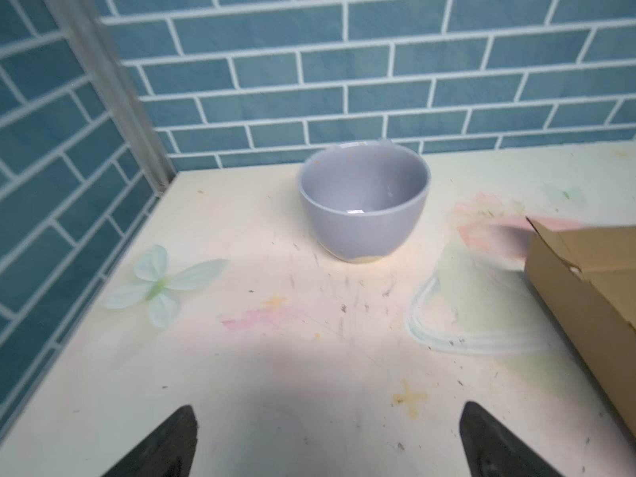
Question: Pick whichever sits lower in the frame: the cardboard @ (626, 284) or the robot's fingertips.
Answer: The robot's fingertips are lower in the frame.

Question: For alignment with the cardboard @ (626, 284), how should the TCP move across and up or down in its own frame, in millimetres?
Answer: It's 264 mm to the right and 39 mm down in the gripper's frame.

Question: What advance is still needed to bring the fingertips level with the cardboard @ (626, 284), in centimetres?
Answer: 13.7 cm.

